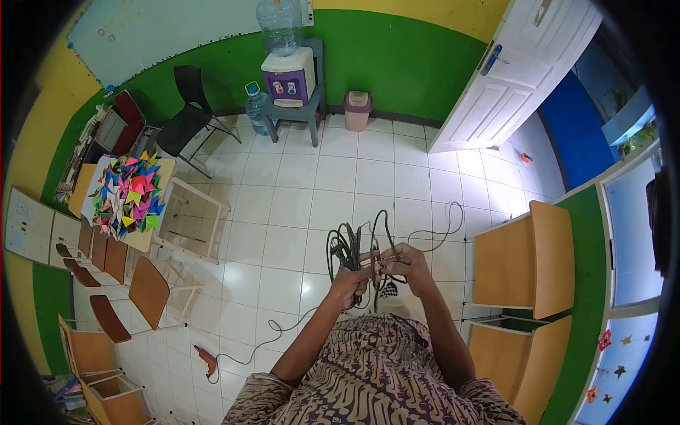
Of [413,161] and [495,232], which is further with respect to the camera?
[413,161]

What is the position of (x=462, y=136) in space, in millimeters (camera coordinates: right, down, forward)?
(1034, -695, 1478)

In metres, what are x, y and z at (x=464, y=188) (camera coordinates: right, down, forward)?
(1.071, -0.280, 1.592)

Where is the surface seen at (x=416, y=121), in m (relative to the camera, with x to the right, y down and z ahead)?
(0.720, -0.908, 1.730)

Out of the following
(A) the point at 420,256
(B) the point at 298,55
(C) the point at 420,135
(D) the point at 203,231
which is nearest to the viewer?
(A) the point at 420,256

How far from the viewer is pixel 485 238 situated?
39.89 inches

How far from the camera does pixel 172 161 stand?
83.1cm

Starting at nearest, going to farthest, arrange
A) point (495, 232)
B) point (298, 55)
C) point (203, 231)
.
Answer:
point (495, 232) → point (298, 55) → point (203, 231)

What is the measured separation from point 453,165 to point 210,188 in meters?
2.088

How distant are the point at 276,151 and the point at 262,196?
393mm

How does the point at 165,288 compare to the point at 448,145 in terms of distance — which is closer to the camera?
the point at 165,288

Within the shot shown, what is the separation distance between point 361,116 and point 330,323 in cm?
153.0

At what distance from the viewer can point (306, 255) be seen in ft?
4.845

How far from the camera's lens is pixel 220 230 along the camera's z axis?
1502 mm

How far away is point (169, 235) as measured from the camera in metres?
1.409

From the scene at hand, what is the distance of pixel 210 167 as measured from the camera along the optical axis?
1664 millimetres

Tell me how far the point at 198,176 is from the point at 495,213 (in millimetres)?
2642

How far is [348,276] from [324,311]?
3.68 inches

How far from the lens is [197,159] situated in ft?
5.552

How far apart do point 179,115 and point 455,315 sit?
8.996 ft

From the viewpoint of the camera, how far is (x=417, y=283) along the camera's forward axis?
42.0 centimetres

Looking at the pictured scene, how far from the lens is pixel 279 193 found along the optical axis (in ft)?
5.250

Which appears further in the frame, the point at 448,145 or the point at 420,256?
the point at 448,145
